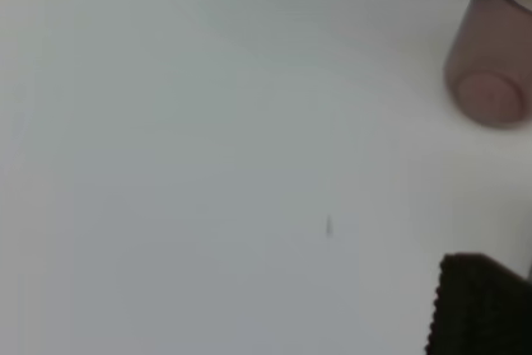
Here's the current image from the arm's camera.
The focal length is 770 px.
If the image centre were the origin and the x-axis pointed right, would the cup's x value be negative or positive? positive
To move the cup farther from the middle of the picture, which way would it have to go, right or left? right
